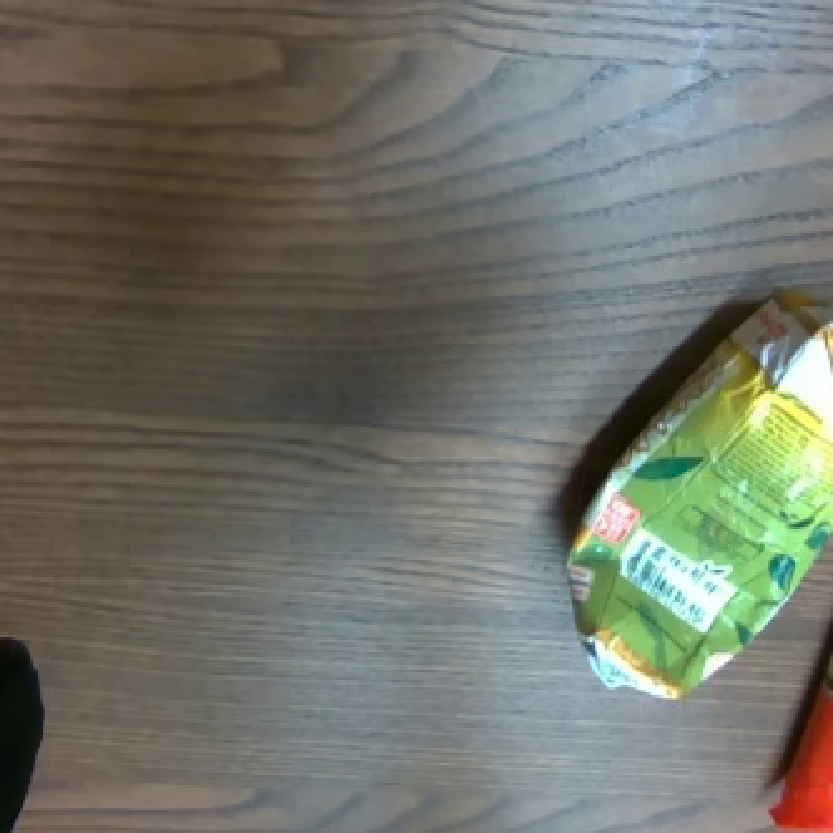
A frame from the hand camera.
Prompt: How distant is the green packet near (738, 475) from the gripper fingertips?
Response: About 17.2 centimeters.

Prompt: How far from the camera would you say the barcode near (683, 583) is?
Response: I'd estimate 26.2 centimeters.

Prompt: Does the barcode near (683, 583) lie left or right of the jaws?
Response: Right, judging by the image.

